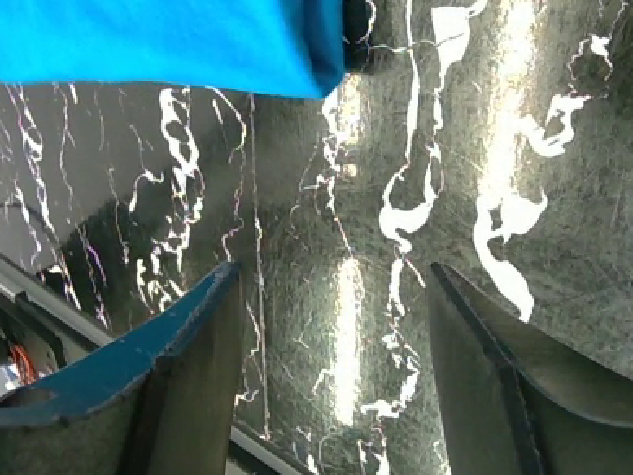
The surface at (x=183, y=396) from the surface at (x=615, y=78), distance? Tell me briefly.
My estimate is 14.1 centimeters.
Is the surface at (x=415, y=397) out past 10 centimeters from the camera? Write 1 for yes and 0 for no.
1
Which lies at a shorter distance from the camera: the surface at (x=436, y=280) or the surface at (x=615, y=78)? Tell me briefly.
The surface at (x=436, y=280) is the nearer one.
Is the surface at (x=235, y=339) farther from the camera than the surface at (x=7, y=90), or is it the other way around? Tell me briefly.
I'd go with the surface at (x=7, y=90).
